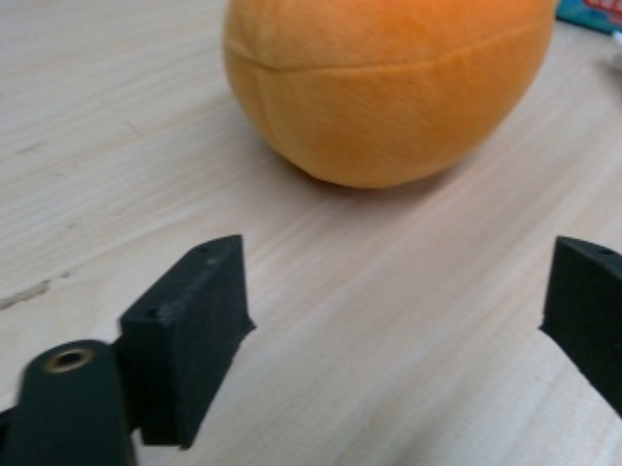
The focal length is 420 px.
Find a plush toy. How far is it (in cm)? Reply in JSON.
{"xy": [385, 82], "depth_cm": 13.2}
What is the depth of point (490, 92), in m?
0.149
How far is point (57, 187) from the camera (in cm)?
19.1
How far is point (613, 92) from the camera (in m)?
0.284
